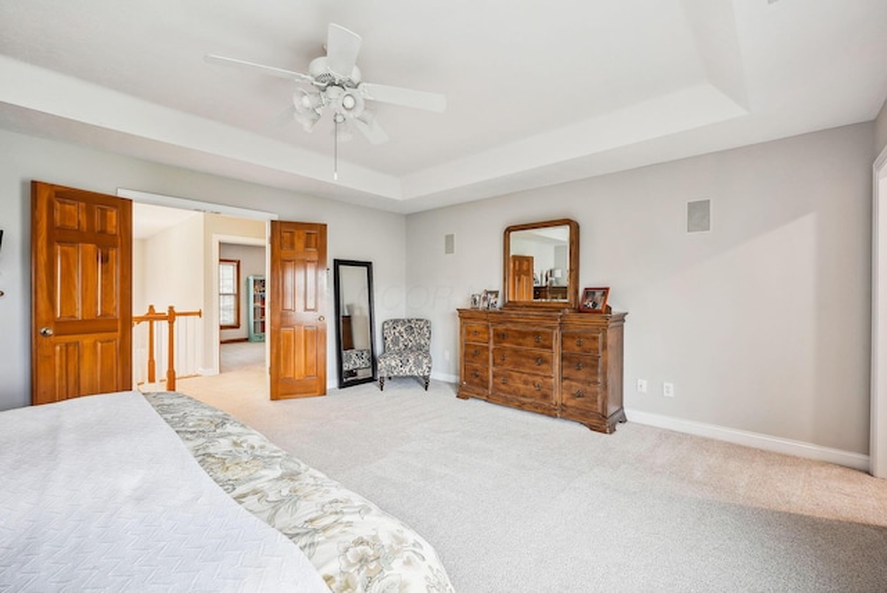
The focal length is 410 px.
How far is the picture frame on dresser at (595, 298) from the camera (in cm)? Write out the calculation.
Edge pixels: (580, 299), (608, 299)
Physical size ~ 27.5 cm
Size in pixels = 608 - 580 = 28 px
Depth = focal length * physical size / size in pixels = 410 * 27.5 / 28 = 402.7 cm
